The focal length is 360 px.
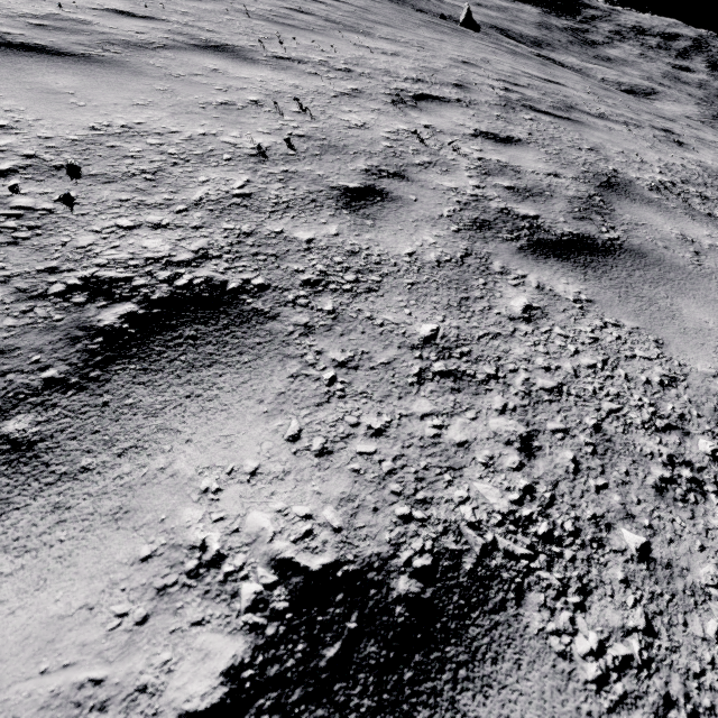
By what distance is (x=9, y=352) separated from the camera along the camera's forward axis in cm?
98

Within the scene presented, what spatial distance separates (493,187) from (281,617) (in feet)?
9.20

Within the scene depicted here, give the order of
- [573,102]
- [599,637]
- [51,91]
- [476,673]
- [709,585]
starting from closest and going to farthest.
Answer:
1. [476,673]
2. [599,637]
3. [709,585]
4. [51,91]
5. [573,102]

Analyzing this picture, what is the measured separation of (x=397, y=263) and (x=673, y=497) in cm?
132

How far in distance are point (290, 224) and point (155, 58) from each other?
2.68 meters

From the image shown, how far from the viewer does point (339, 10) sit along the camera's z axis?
811 cm

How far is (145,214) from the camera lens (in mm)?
1521

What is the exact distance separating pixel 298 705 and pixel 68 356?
1013 millimetres

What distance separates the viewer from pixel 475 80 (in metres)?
5.49

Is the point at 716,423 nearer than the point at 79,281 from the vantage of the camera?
No

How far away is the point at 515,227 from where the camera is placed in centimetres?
223

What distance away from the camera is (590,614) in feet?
2.77

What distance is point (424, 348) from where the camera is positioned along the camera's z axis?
4.41ft

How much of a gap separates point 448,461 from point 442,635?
16.2 inches

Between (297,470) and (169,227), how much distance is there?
1192 millimetres

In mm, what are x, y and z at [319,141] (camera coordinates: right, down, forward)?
(-273, -1486, 2457)

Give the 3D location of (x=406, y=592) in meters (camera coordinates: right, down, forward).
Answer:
(0.11, 0.52, 0.80)

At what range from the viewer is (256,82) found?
3.11m

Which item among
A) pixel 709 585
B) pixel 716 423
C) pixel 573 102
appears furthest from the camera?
pixel 573 102

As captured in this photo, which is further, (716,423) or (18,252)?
(716,423)

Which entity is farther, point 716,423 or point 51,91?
point 51,91

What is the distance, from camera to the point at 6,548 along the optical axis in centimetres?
70

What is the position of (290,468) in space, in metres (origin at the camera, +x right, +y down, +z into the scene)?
(-0.18, 0.28, 0.93)
